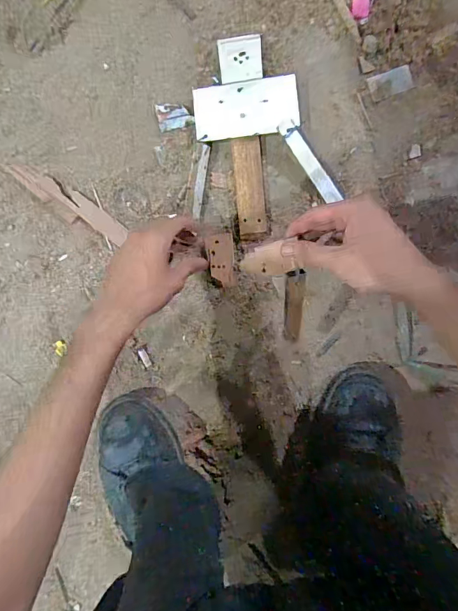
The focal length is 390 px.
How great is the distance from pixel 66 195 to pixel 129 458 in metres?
0.328

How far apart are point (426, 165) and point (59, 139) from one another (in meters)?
0.462

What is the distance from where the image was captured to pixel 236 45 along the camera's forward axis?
45.5 centimetres

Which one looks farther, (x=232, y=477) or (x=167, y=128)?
(x=232, y=477)

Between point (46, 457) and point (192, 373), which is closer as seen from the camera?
point (46, 457)

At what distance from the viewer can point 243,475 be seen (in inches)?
20.61

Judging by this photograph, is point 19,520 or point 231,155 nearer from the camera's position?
point 19,520

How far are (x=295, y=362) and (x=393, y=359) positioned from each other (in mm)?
134

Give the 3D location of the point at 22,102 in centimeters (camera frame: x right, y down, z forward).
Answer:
(-25.0, -24.5, 46.7)

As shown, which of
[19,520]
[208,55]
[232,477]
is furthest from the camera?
[232,477]

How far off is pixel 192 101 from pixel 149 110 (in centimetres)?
5.4

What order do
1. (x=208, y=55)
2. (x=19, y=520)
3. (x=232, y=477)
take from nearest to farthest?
(x=19, y=520)
(x=208, y=55)
(x=232, y=477)

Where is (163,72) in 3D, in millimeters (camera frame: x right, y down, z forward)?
(-79, -282, 466)

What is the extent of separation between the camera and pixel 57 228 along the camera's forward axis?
0.487 metres

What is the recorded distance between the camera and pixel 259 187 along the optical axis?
1.604 feet

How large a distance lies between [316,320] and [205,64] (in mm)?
347

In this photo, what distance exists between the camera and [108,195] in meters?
0.487

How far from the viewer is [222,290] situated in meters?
0.506

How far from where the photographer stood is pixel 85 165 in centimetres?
47.7

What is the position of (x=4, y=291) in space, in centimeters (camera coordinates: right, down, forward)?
(-28.3, -1.8, 49.2)

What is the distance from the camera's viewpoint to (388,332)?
20.32 inches

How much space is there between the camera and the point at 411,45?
480mm

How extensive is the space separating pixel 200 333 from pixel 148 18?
0.388m
